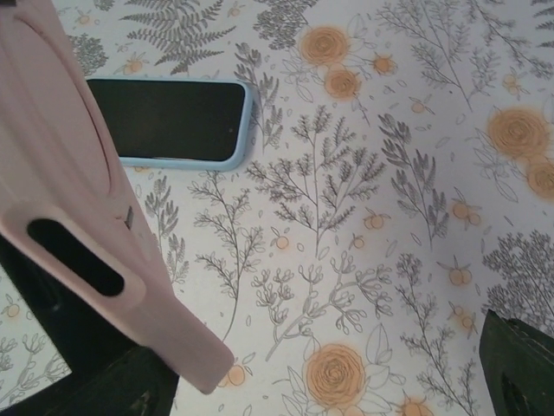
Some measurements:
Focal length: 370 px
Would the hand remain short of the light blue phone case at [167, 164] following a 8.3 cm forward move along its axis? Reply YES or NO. YES
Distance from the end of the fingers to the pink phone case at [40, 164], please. About 7.4 cm
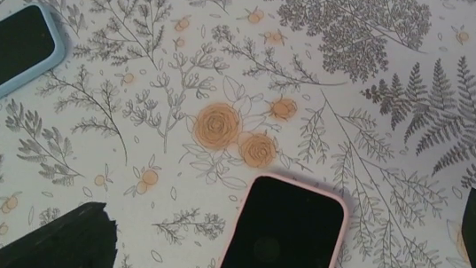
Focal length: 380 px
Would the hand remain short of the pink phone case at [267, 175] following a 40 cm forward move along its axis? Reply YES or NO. NO
